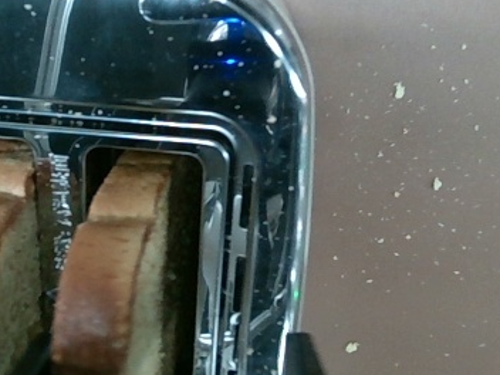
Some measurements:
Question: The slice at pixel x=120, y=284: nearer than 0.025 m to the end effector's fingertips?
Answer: no

